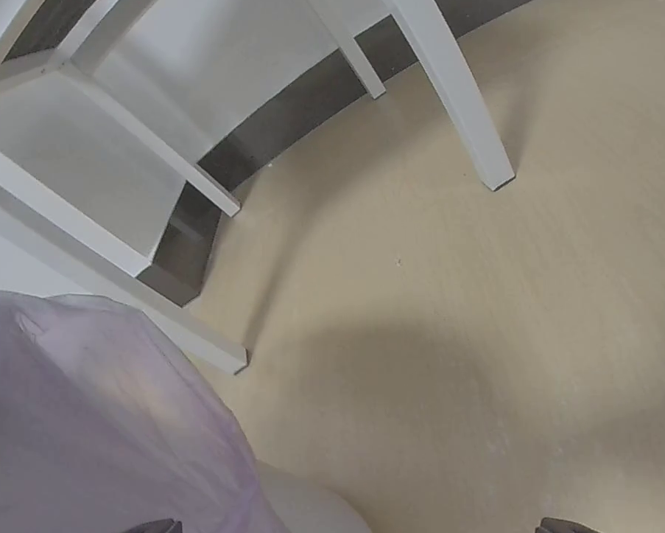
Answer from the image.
So how far away from us is the spot at pixel (x=517, y=37) in this picture?
(A) 19.3 centimeters
(B) 49.8 centimeters
(C) 80.1 centimeters
(D) 31.0 centimeters
=> B
Say the depth of the spot at pixel (x=367, y=314).
(A) 54.4 centimeters
(B) 34.9 centimeters
(C) 84.8 centimeters
=> B
How distant is the spot at pixel (x=367, y=314) from the spot at pixel (x=641, y=415)?
(A) 23.6 centimeters
(B) 46.8 centimeters
=> A
Looking at this photo, would you say the spot at pixel (x=653, y=60) is nearer to the camera than the spot at pixel (x=521, y=495)?
(A) No
(B) Yes
=> A
How far does the spot at pixel (x=653, y=60) sit from the spot at pixel (x=521, y=495)?
(A) 21.7 centimeters
(B) 45.2 centimeters
=> B
Am I right that the spot at pixel (x=641, y=153) is closer to the camera than the spot at pixel (x=641, y=415), or not?
(A) No
(B) Yes
=> A
In the actual world, the spot at pixel (x=517, y=37) is how far from the spot at pixel (x=470, y=144)?
(A) 33.7 centimeters
(B) 20.9 centimeters
(C) 12.9 centimeters
=> A
Is the gap between the camera and the spot at pixel (x=470, y=144) smaller than 70 centimeters?
(A) Yes
(B) No
=> A
